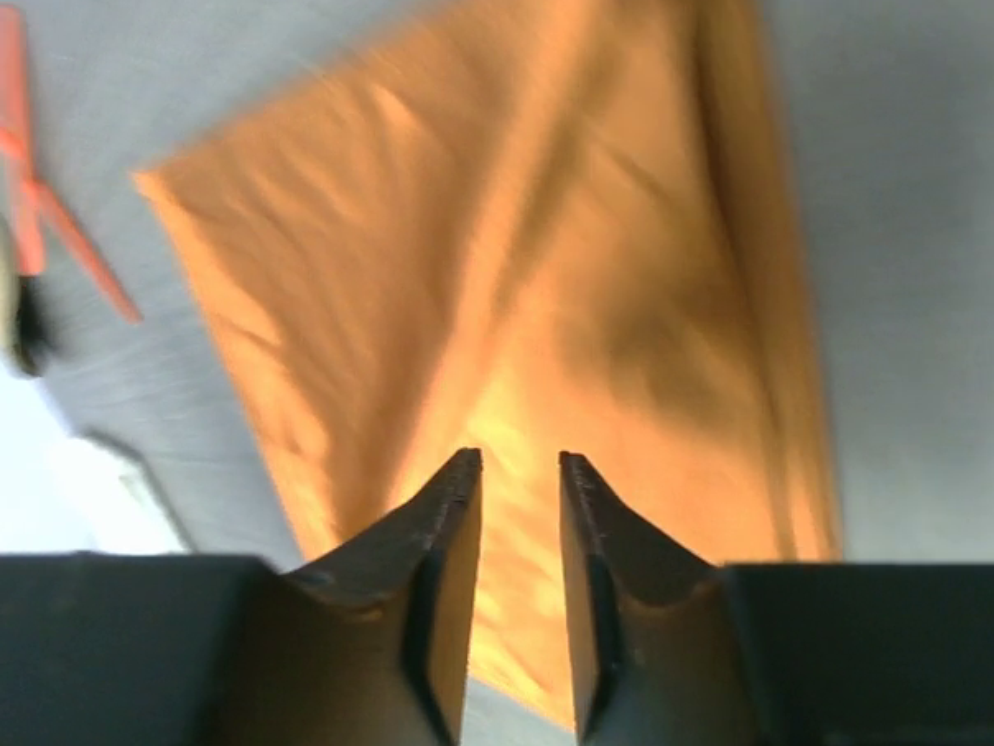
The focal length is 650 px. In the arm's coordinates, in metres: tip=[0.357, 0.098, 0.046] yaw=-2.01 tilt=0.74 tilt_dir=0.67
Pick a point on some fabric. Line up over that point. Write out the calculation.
Fabric: at (506, 234)
Where the gripper would land: (601, 402)
Offset right in the image ~ -0.027 m
Offset up in the image ~ 0.041 m
Image right, in the arm's axes = (cos(yaw), sin(yaw)) = (cos(-2.01), sin(-2.01)) = (-0.425, -0.905)
Image up, in the arm's axes = (-sin(yaw), cos(yaw)) = (0.905, -0.425)
Move = offset right * image right + offset up * image up = -0.027 * (-0.425, -0.905) + 0.041 * (0.905, -0.425) = (0.049, 0.007) m
New position = tip + move = (0.357, 0.098) + (0.049, 0.007) = (0.406, 0.105) m
Length of the move = sqrt(0.049**2 + 0.007**2) = 0.049 m
Lined up already (within 0.02 m)? 0.049 >= 0.02, so no
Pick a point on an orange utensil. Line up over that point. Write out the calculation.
Orange utensil: at (35, 200)
Where the gripper would land: (601, 402)
Offset right in the image ~ -0.381 m
Offset up in the image ~ -0.013 m, ignoring height (the point only appears above the landing spot because of the viewpoint)
Image right, in the arm's axes = (cos(yaw), sin(yaw)) = (cos(-2.01), sin(-2.01)) = (-0.425, -0.905)
Image up, in the arm's axes = (-sin(yaw), cos(yaw)) = (0.905, -0.425)
Move = offset right * image right + offset up * image up = -0.381 * (-0.425, -0.905) + (-0.013) * (0.905, -0.425) = (0.150, 0.350) m
New position = tip + move = (0.357, 0.098) + (0.150, 0.350) = (0.507, 0.448) m
Length of the move = sqrt(0.150**2 + 0.350**2) = 0.381 m
Lined up already (within 0.02 m)? 0.381 >= 0.02, so no
